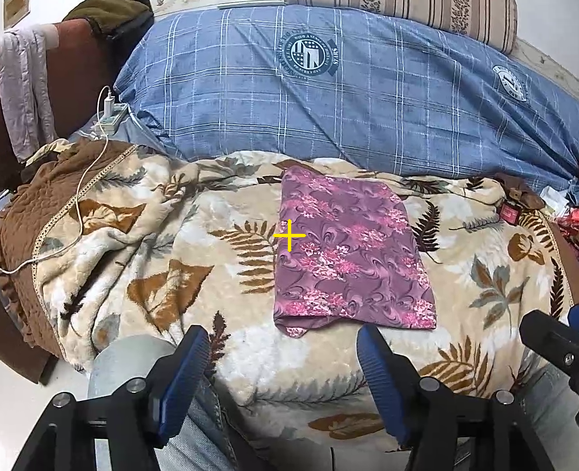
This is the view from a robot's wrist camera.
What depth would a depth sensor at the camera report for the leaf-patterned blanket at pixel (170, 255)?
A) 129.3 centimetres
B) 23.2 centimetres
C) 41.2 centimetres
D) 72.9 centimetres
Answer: C
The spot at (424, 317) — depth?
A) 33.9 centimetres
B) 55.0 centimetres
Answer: A
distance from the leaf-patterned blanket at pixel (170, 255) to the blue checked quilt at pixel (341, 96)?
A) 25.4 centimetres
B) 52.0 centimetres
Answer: B
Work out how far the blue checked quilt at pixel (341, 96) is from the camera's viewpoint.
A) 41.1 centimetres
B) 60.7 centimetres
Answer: B
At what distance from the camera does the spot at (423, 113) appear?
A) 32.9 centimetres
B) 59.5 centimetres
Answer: B
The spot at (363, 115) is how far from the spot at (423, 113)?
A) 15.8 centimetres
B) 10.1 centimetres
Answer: A
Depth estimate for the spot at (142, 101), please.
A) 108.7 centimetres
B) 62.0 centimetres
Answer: B
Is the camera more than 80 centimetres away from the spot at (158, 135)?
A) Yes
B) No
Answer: B
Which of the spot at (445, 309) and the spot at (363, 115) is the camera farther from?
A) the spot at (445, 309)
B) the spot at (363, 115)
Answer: B
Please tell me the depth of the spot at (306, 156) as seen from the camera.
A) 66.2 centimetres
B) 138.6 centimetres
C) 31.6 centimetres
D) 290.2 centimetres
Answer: A
